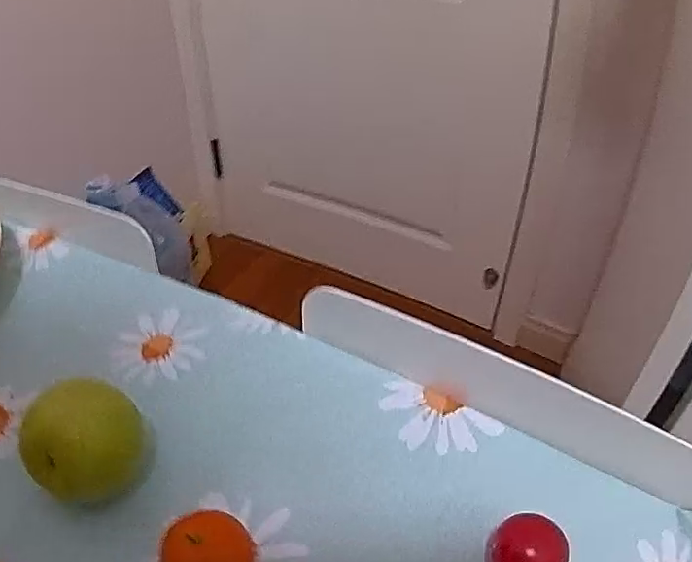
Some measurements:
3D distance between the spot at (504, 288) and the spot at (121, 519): 1.2 m
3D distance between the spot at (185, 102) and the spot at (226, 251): 0.4 m
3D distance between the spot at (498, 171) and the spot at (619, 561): 1.0 m
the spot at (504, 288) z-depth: 1.3 m
